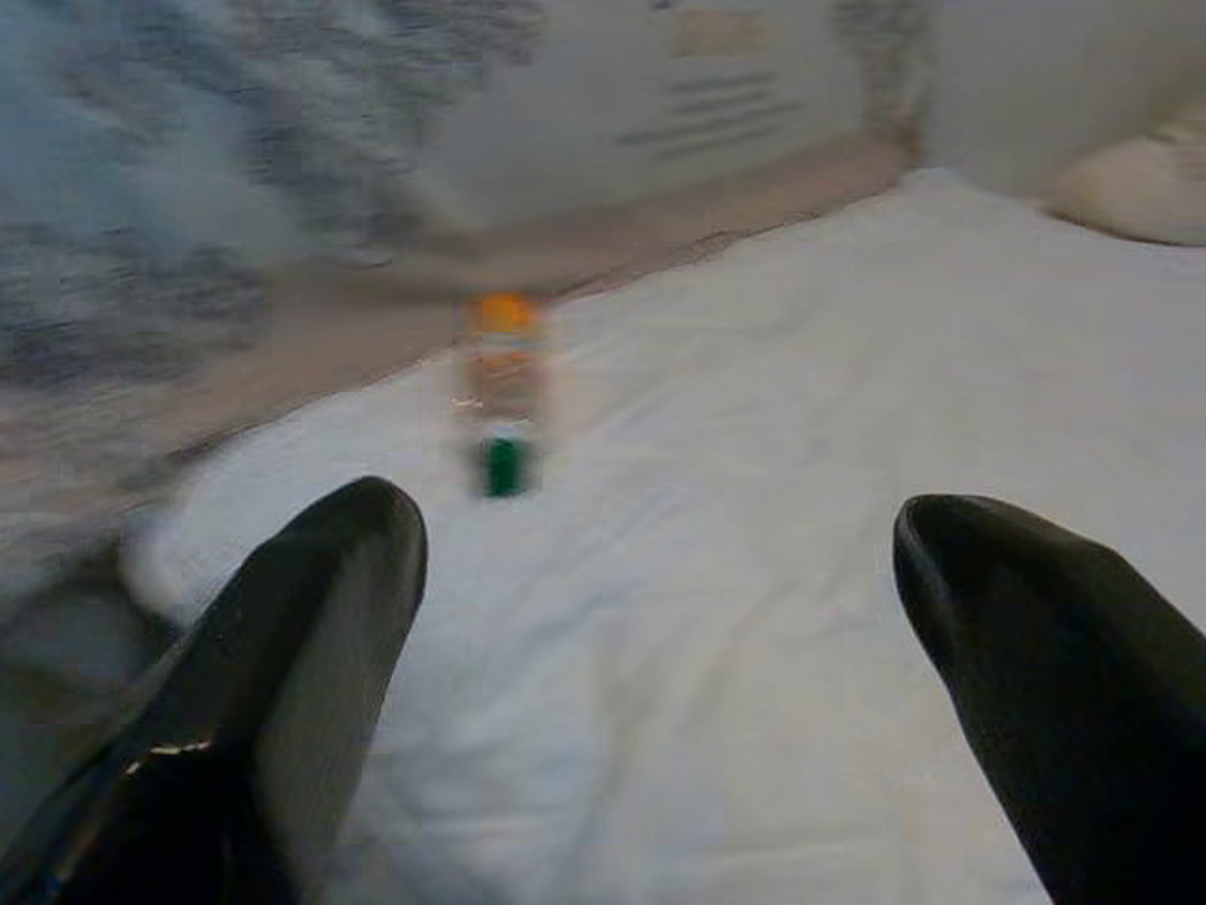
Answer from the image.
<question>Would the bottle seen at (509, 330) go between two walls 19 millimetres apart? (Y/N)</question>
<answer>N.</answer>
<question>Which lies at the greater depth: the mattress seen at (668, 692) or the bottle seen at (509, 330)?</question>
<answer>bottle</answer>
